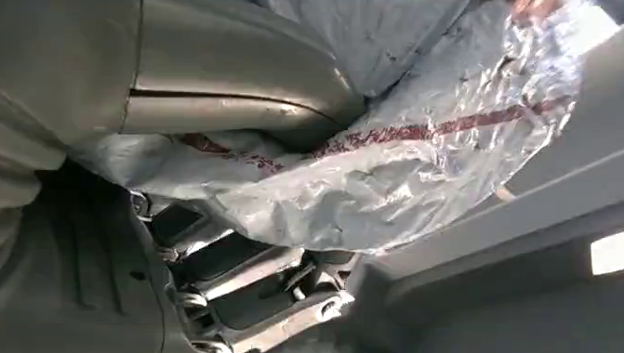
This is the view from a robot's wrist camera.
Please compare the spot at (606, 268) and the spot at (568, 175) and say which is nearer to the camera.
The spot at (606, 268)
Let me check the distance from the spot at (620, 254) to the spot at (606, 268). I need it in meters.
0.08 meters
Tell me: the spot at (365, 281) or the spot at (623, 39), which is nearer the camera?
The spot at (623, 39)
